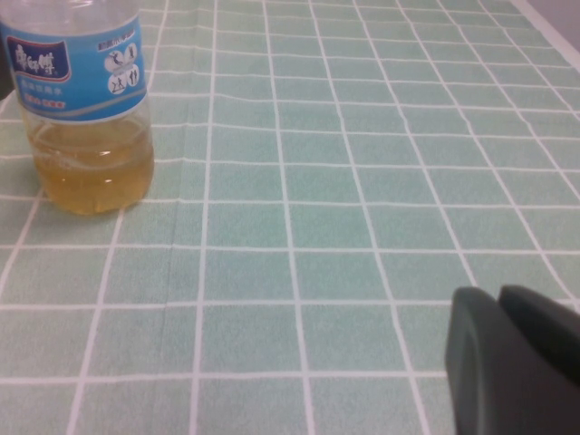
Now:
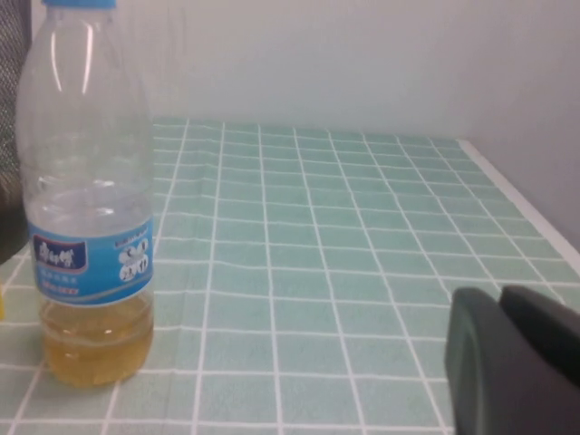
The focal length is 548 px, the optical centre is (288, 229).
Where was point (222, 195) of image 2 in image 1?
[220, 26]
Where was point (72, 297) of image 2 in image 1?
[58, 112]
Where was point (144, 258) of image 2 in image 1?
[134, 69]
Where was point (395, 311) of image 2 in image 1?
[411, 141]
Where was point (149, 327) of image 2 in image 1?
[149, 155]
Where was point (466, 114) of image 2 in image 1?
out of view
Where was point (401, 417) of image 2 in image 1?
[416, 240]
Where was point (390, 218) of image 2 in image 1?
[406, 49]
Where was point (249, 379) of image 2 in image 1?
[258, 207]
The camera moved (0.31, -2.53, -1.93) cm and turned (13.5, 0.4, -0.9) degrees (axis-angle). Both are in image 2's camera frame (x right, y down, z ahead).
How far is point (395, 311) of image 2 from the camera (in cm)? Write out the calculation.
In image 1: (411, 141)
Lens distortion: small
Corrected for the turn = (411, 141) rotated by (-13.5, -0.4, 0.9) degrees = (406, 273)
Shift in y = 273 - 311 = -38 px
Pixels from centre = 273 - 229 = 44 px
Depth = (focal length × move down - pixels from centre × move ahead) / shift = (548 × (-2.53) - 44 × (-1.93)) / (-38) = (-1386.44 - (-84.92)) / (-38) = -1301.52 / (-38) = 34.3 cm
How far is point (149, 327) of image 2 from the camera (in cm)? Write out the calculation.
In image 1: (149, 155)
Lens distortion: small
Corrected for the turn = (149, 155) rotated by (-13.5, -0.4, 0.9) degrees = (146, 283)
Shift in y = 283 - 327 = -44 px
Pixels from centre = 283 - 229 = 54 px
Depth = (focal length × move down - pixels from centre × move ahead) / shift = (548 × (-2.53) - 54 × (-1.93)) / (-44) = (-1386.44 - (-104.22)) / (-44) = -1282.22 / (-44) = 29.1 cm
